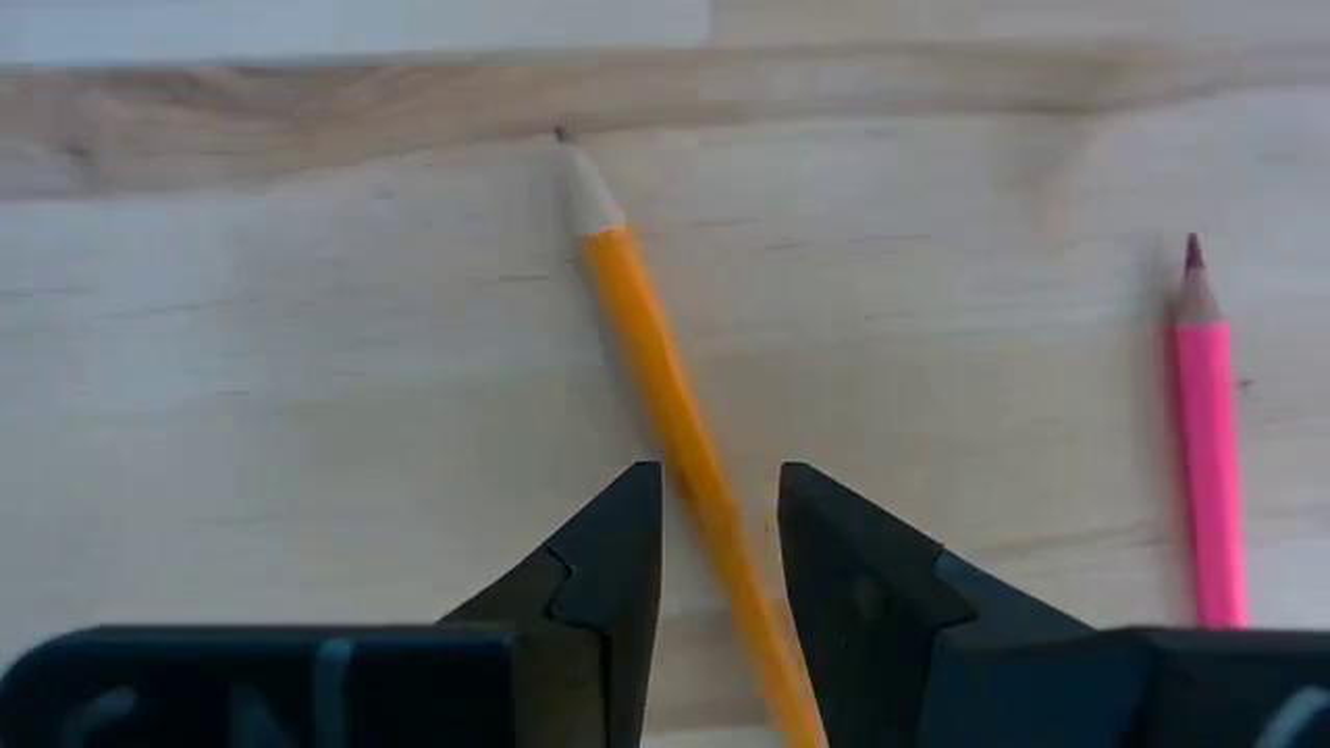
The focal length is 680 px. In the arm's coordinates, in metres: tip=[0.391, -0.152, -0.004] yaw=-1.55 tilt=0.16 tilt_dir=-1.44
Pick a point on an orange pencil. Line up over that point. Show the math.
Orange pencil: at (634, 312)
Where the gripper would land: (725, 484)
Offset right in the picture ≈ -0.015 m
Offset up in the picture ≈ 0.030 m
Picture right, in the arm's axes = (cos(yaw), sin(yaw)) = (cos(-1.55), sin(-1.55)) = (0.021, -1.000)
Picture up, in the arm's axes = (-sin(yaw), cos(yaw)) = (1.000, 0.021)
Move = offset right × picture right + offset up × picture up = -0.015 × (0.021, -1.000) + 0.030 × (1.000, 0.021) = (0.030, 0.016) m
Goal = tip + move = (0.391, -0.152) + (0.030, 0.016) = (0.421, -0.136) m
Distance to move = √(0.030² + 0.016²) = 0.034 m
Lined up before moving (within 0.02 m)? 0.034 ≥ 0.02, so no
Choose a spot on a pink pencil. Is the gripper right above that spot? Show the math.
Pink pencil: at (1206, 458)
Where the gripper would land: (725, 484)
Offset right in the picture ≈ 0.094 m
Offset up in the picture ≈ -0.003 m
Picture right, in the arm's axes = (cos(yaw), sin(yaw)) = (cos(-1.55), sin(-1.55)) = (0.021, -1.000)
Picture up, in the arm's axes = (-sin(yaw), cos(yaw)) = (1.000, 0.021)
Move = offset right × picture right + offset up × picture up = 0.094 × (0.021, -1.000) + (-0.003) × (1.000, 0.021) = (-0.001, -0.094) m
Goal = tip + move = (0.391, -0.152) + (-0.001, -0.094) = (0.390, -0.246) m
Distance to move = √((-0.001)² + (-0.094)²) = 0.094 m
Lined up (within 0.02 m)? 0.094 ≥ 0.02, so no
